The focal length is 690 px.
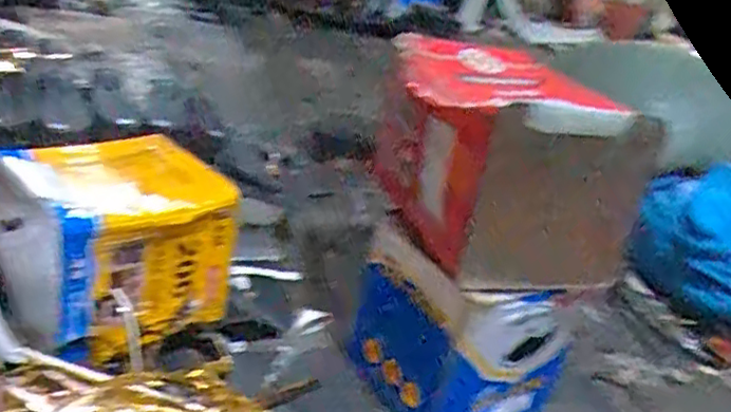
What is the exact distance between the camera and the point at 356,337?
95.0cm

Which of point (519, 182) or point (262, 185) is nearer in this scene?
point (519, 182)

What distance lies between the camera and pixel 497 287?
0.85 m

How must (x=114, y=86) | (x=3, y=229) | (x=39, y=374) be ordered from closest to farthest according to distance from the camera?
(x=39, y=374), (x=3, y=229), (x=114, y=86)

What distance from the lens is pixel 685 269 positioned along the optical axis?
4.321 feet

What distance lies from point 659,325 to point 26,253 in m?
1.09

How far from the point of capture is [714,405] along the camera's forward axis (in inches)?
44.76

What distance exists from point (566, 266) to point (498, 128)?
223 millimetres

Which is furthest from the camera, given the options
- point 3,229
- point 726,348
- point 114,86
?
point 114,86

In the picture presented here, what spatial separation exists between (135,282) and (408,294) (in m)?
0.36

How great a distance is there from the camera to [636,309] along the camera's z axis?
1.32 meters

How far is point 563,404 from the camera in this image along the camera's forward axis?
102.4cm

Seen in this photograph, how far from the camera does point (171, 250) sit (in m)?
0.93

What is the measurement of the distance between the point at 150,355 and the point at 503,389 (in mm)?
484

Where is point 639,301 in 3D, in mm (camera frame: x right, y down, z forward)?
(530, 185, 1328)

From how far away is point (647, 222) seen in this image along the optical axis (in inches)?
53.85

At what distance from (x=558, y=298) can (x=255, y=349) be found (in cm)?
45.4

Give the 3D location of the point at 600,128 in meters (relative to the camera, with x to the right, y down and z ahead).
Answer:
(0.268, -0.089, 0.784)

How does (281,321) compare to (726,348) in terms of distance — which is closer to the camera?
(281,321)

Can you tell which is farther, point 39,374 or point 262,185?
point 262,185

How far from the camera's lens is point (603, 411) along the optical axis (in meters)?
1.04

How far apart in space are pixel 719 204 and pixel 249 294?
0.93 m

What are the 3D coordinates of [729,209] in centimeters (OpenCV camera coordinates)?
(70.8, 0.7, 133.6)
